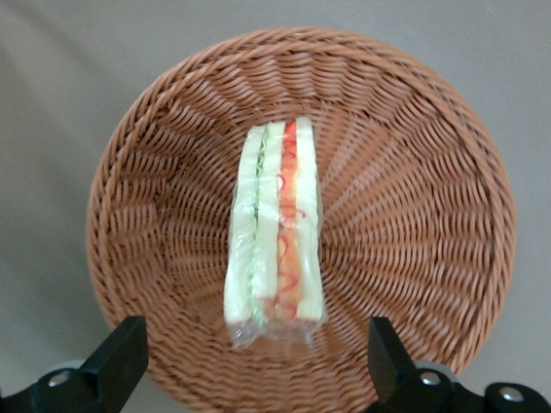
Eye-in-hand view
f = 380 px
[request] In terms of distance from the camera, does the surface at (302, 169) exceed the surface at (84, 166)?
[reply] No
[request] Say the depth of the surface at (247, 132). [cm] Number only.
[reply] 28.7
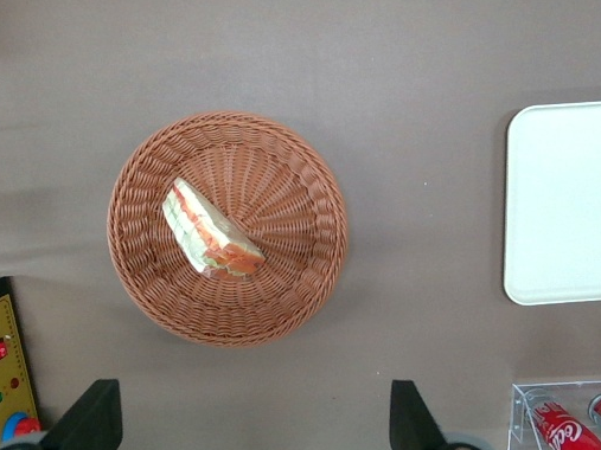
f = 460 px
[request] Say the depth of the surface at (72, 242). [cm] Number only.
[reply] 61.5
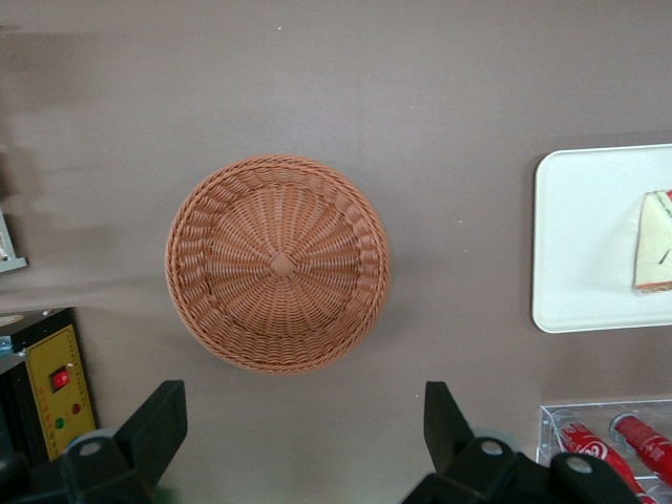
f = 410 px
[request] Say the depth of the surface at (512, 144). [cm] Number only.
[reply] 56.2
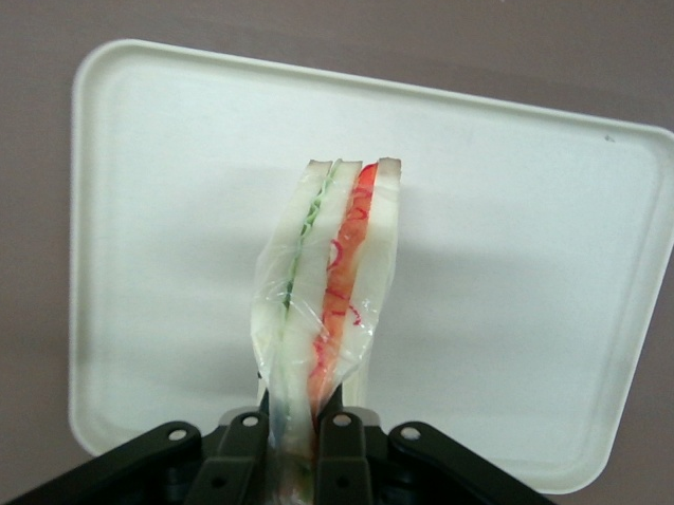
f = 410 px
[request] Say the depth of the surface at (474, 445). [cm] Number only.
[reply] 29.9
